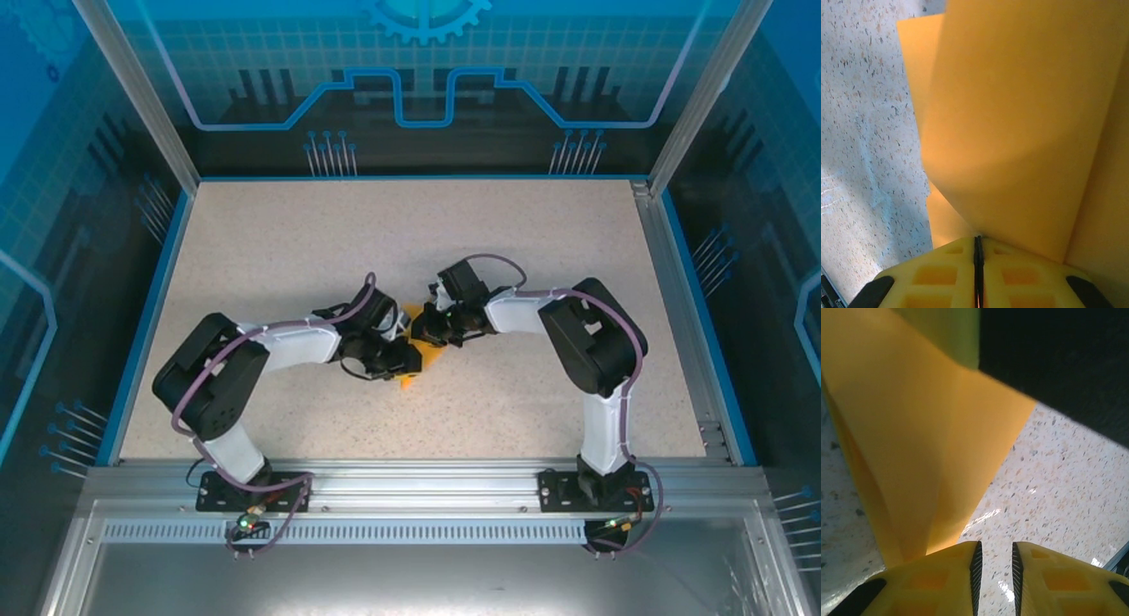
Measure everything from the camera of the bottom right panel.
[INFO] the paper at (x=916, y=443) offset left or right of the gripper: Left by 3 centimetres.
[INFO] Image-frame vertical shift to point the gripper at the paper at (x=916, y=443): Up.
